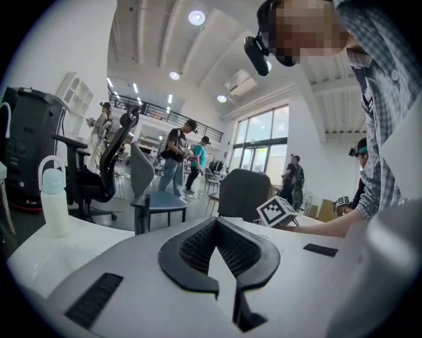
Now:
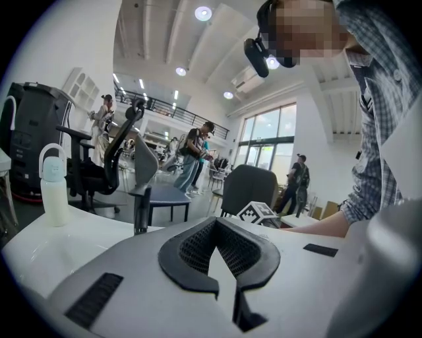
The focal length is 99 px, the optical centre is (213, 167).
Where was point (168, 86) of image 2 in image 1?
[162, 90]
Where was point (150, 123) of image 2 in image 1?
[144, 127]
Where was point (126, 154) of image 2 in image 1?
[121, 160]
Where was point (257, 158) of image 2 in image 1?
[252, 159]
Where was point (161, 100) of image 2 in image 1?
[155, 104]
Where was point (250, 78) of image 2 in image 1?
[243, 82]
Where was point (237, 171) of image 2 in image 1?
[232, 174]
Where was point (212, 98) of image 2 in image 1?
[206, 102]
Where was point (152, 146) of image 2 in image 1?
[147, 150]
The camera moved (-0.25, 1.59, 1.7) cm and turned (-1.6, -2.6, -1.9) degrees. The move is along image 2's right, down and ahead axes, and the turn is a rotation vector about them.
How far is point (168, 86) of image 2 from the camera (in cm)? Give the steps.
In image 1: (162, 90)
Lens distortion: too large to triangulate
Estimated depth ≈ 424.1 cm
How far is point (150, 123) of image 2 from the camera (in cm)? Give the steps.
In image 1: (144, 127)
Lens distortion: too large to triangulate
Estimated depth ≈ 460.7 cm
